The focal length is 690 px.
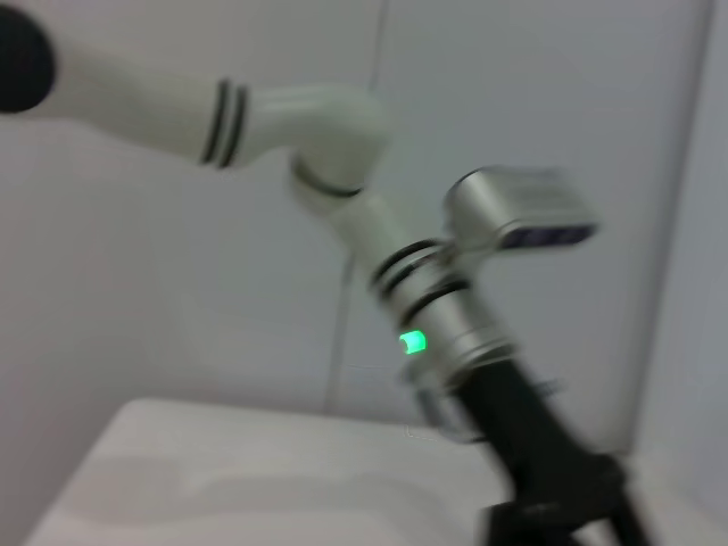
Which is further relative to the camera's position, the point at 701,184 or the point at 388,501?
the point at 701,184

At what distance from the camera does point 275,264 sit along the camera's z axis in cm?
74.5

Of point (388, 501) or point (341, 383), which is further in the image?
point (341, 383)

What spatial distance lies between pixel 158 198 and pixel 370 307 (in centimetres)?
25.3

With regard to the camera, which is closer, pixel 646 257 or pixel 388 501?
pixel 388 501

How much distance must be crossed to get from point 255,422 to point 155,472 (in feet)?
0.497

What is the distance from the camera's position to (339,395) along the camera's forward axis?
0.785m

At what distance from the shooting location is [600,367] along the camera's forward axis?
834 millimetres

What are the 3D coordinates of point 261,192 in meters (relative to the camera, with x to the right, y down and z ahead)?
(-0.117, -0.088, 0.728)

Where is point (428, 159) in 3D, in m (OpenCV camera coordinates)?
(0.062, -0.127, 0.752)

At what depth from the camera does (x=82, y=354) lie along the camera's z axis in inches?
29.11

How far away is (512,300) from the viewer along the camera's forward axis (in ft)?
2.628

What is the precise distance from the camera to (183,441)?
2.151 ft

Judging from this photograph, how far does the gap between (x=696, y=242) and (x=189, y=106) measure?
23.85 inches

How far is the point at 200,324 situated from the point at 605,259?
1.538ft

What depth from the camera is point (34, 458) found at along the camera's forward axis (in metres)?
0.759

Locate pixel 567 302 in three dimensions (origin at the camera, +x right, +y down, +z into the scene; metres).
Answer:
(0.230, 0.031, 0.813)

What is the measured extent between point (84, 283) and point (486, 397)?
47.4 centimetres

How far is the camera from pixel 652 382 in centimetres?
83.3

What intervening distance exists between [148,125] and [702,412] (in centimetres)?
64.6

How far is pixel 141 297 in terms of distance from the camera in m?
0.734
